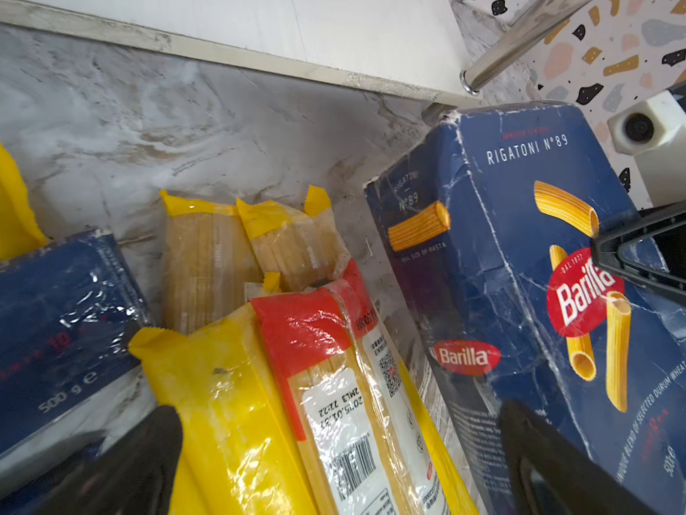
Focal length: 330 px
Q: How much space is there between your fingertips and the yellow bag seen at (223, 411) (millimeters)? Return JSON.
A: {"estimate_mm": 106}
